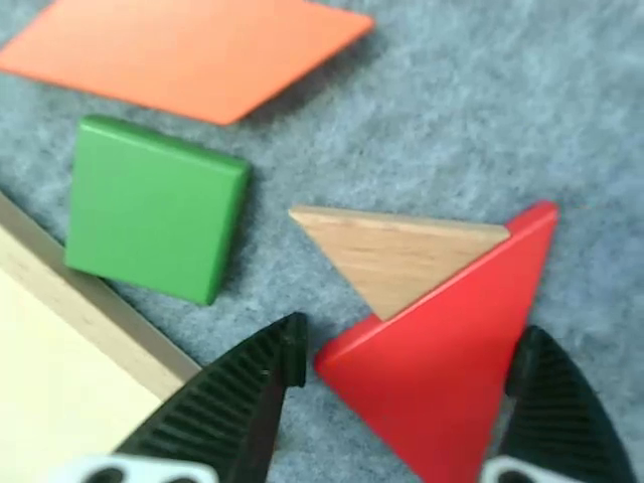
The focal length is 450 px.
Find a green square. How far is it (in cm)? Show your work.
Position in the image: (151, 208)
Edge pixels: (129, 283), (170, 137)
Span in the image = √((170 − 129)² + (283 − 137)²) = 152 px
Physical span ≈ 3.6 cm
Distance from the camera = focal length × physical span / span in the image = 450 × 3.6 / 152 = 10.7 cm
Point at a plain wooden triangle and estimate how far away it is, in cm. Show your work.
Position in the image: (397, 252)
Edge pixels: (389, 318), (400, 215)
Span in the image = √((400 − 389)² + (318 − 215)²) = 104 px
Physical span ≈ 2.5 cm
Distance from the camera = focal length × physical span / span in the image = 450 × 2.5 / 104 = 10.8 cm
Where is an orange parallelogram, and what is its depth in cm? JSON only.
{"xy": [192, 50], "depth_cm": 8.8}
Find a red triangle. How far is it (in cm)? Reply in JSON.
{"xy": [443, 366], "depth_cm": 11.3}
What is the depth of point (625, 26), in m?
0.090
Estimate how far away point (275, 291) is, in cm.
11.8
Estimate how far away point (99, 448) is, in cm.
13.8
